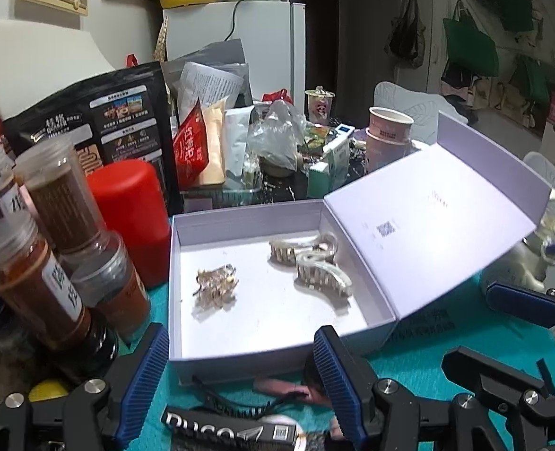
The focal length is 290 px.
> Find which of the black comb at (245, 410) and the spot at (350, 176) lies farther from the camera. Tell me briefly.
The more distant is the spot at (350, 176).
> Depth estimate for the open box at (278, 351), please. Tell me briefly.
The camera is 9.3 in from the open box at (278, 351).
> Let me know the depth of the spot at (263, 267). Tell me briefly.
15.2 in.
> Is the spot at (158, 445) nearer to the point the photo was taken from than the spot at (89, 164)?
Yes
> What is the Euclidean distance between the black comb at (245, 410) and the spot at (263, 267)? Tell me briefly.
Close to 7.7 in.
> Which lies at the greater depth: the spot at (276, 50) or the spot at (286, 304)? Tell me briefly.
The spot at (276, 50).
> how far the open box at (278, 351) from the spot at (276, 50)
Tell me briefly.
It's about 40.4 in.
